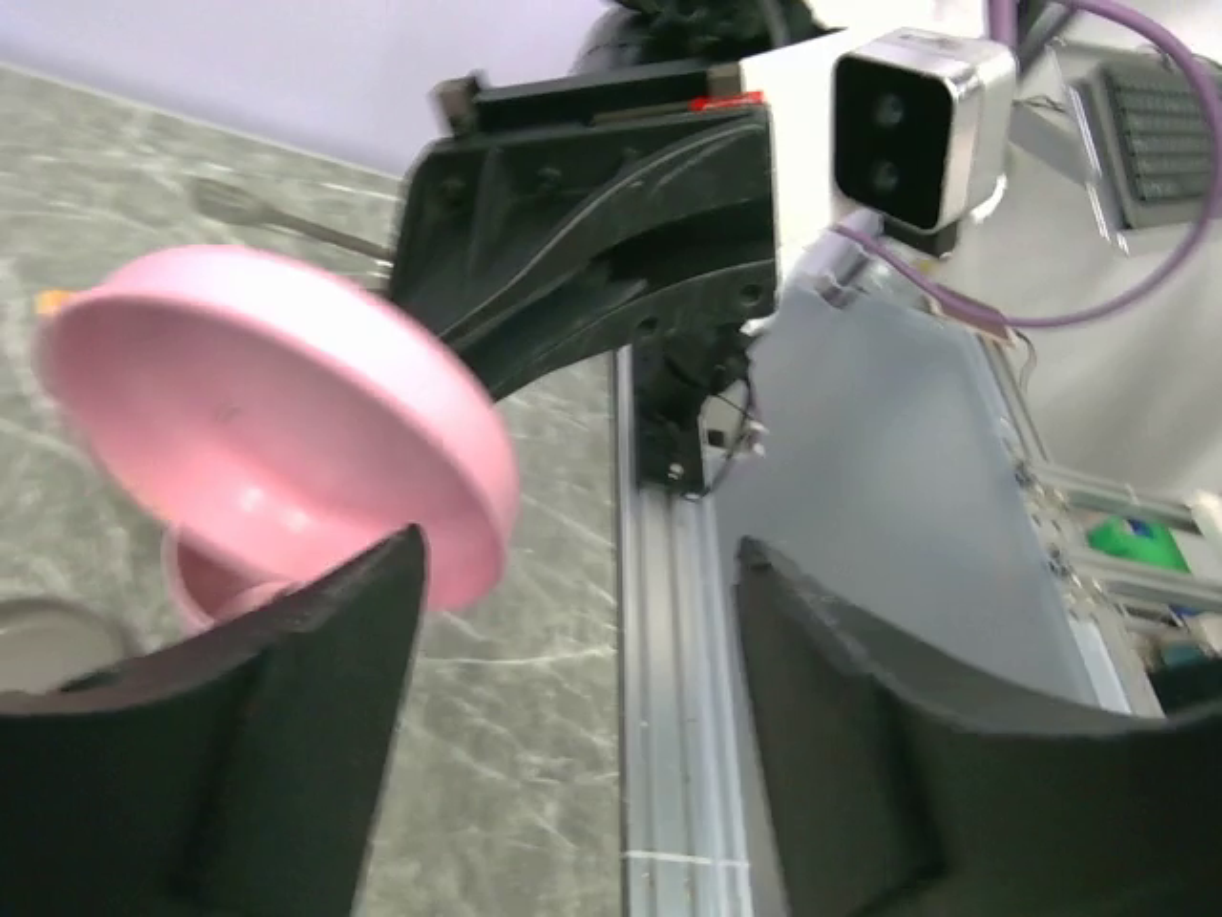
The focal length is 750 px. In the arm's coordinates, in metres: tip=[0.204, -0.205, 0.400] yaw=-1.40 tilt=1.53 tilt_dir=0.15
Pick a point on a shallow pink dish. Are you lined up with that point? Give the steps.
Shallow pink dish: at (270, 409)
Spot straight below the gripper: (397, 863)
Gap right in the image ≈ -0.071 m
Gap up in the image ≈ 0.042 m
Image right, in the arm's axes = (cos(yaw), sin(yaw)) = (cos(-1.40), sin(-1.40)) = (0.170, -0.985)
Image up, in the arm's axes = (-sin(yaw), cos(yaw)) = (0.985, 0.170)
Move = gap right × image right + gap up × image up = -0.071 × (0.170, -0.985) + 0.042 × (0.985, 0.170) = (0.029, 0.077) m
Goal = tip + move = (0.204, -0.205) + (0.029, 0.077) = (0.233, -0.128) m
Length of the move = √(0.029² + 0.077²) = 0.082 m
Lined up (within 0.02 m)? 0.082 ≥ 0.02, so no
